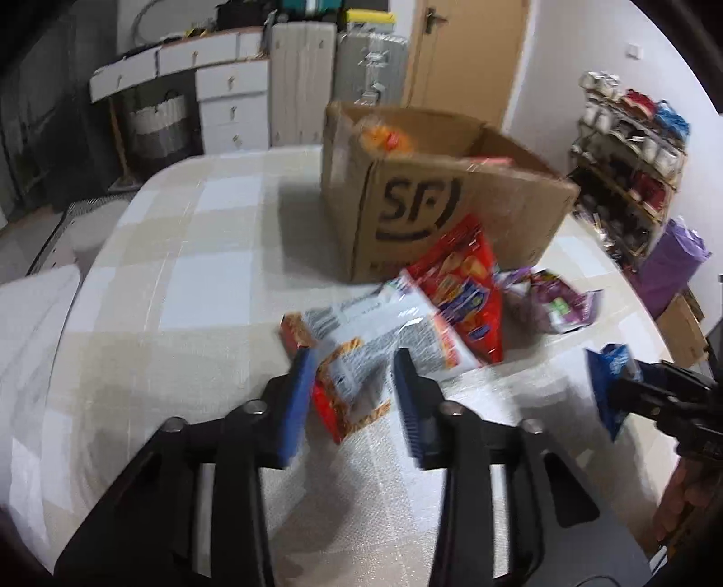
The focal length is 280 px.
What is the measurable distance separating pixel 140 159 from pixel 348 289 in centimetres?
152.9

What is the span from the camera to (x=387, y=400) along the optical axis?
0.431ft

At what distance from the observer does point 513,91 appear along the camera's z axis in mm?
1628

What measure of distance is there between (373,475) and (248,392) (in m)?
0.079

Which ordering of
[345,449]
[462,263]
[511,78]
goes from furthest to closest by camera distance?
[511,78] → [462,263] → [345,449]

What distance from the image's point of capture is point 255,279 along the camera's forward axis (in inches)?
7.53

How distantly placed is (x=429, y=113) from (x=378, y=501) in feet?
1.061

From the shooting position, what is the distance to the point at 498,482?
4.48 inches

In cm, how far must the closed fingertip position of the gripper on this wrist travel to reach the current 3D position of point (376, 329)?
2.1

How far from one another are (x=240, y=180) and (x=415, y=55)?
6.006 feet

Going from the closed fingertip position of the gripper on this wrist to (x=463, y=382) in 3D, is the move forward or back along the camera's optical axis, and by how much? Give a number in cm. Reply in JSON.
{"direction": "forward", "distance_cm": 2.2}

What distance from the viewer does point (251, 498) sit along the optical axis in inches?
1.70

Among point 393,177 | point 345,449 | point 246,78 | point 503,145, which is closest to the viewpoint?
point 345,449

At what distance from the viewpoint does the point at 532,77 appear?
1.424 metres

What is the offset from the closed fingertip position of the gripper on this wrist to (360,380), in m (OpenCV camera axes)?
(0.003, 0.011, 0.002)

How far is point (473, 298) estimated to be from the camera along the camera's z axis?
0.547 ft

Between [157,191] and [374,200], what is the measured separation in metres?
0.285

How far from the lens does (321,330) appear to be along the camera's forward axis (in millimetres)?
148

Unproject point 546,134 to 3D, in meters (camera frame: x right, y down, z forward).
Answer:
(1.440, -1.149, 1.511)

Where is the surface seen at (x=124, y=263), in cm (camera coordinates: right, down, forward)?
(-20.0, -2.1, 18.3)

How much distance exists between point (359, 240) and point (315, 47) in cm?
124.6

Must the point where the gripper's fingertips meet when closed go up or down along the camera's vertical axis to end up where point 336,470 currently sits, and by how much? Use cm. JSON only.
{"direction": "down", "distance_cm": 5.4}

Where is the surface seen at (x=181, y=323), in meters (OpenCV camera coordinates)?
(-0.113, 0.024, 0.157)

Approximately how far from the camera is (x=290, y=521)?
93 mm

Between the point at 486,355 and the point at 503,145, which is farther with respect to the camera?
the point at 503,145

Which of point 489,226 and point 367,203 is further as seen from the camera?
point 489,226

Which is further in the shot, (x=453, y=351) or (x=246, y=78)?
(x=246, y=78)
